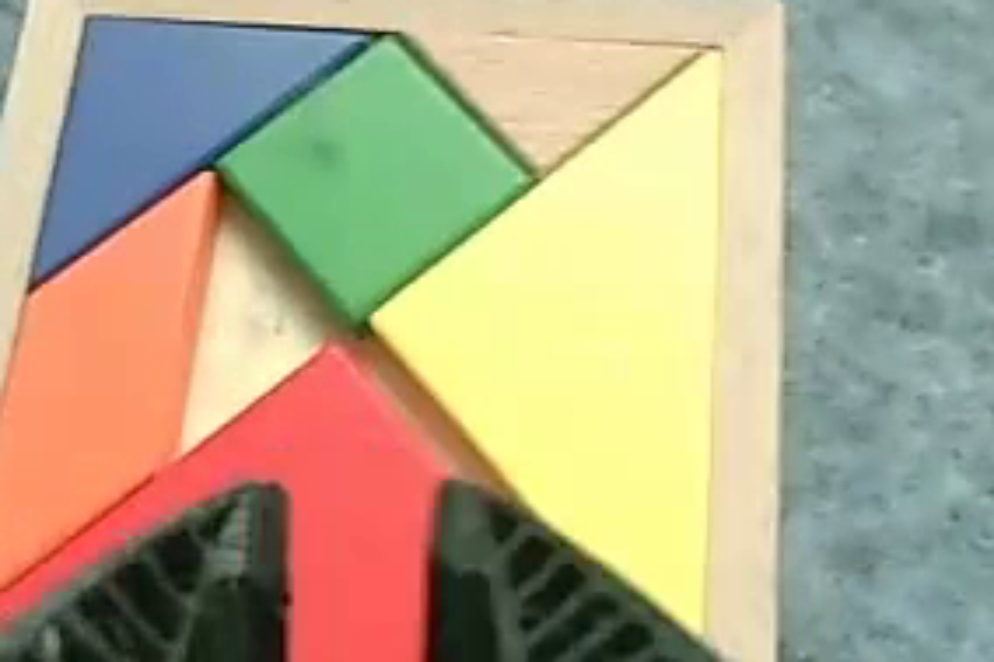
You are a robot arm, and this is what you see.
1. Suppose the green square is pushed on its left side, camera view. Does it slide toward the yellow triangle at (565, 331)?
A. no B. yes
B
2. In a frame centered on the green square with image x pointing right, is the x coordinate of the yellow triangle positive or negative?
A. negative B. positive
B
